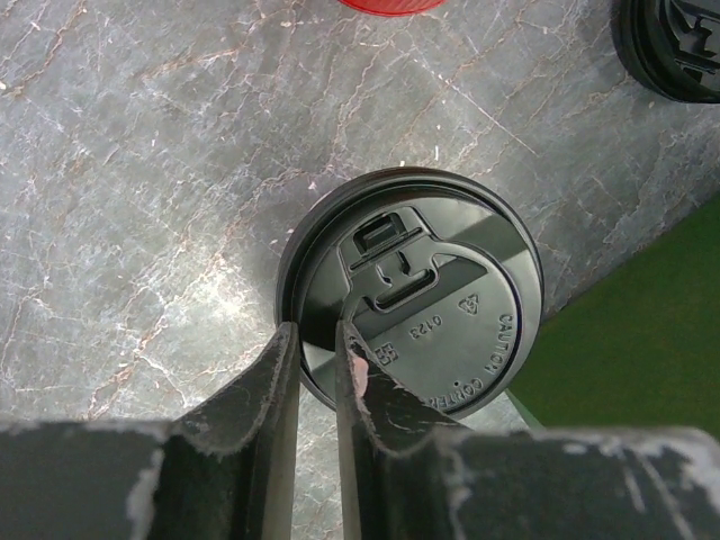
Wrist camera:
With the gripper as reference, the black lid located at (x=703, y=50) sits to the right.
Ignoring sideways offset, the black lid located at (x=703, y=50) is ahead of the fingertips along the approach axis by 14.7cm.
